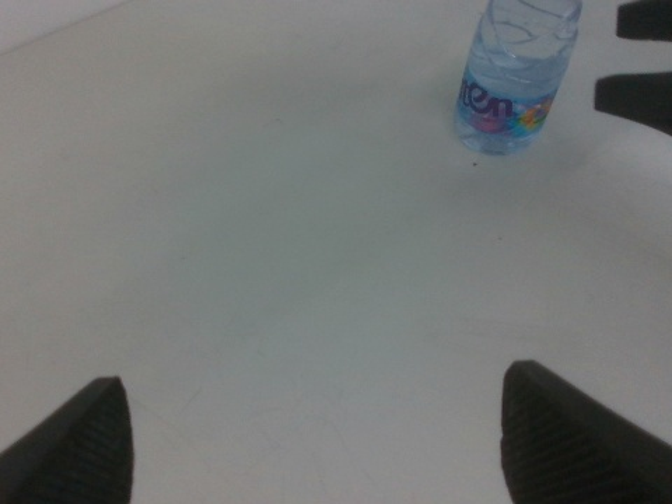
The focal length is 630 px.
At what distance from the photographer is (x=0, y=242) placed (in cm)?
42.8

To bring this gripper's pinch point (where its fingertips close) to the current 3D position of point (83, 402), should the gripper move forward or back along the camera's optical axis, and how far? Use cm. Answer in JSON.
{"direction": "back", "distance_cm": 1.9}

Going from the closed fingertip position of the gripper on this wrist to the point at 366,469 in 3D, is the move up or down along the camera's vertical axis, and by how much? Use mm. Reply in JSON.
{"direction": "down", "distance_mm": 86}

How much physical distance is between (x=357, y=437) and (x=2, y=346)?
0.731 feet

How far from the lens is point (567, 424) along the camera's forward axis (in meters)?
0.095

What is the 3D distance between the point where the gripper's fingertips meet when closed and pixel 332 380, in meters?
0.256

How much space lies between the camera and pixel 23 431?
35.0 cm

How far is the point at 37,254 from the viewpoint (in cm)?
42.2

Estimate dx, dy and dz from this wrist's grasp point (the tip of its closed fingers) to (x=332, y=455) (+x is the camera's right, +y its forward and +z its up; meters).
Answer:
(0.000, 0.227, -0.080)

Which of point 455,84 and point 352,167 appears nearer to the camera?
point 352,167

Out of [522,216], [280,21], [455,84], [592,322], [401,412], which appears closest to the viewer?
[401,412]

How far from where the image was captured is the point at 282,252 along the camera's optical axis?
1.398 ft

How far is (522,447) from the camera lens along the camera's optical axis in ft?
0.365

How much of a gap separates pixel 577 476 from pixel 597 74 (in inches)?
19.85

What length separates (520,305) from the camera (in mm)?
403

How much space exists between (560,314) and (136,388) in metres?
0.260

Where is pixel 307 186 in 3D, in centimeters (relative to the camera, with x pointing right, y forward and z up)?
(-2.1, 46.1, 4.8)

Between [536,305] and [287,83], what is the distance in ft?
0.891

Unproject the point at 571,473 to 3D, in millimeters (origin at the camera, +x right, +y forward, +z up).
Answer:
(34, 95, -32)

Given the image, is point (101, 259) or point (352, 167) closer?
point (101, 259)

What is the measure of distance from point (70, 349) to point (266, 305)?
0.401 ft

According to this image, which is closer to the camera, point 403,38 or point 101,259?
point 101,259

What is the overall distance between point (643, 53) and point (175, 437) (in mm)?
479

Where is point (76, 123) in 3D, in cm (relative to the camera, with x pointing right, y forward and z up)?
(-20.8, 49.9, 10.3)

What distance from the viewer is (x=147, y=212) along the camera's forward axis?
1.461 feet

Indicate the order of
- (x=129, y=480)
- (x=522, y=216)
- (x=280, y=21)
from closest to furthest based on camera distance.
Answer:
(x=129, y=480) < (x=522, y=216) < (x=280, y=21)

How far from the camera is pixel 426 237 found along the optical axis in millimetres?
434
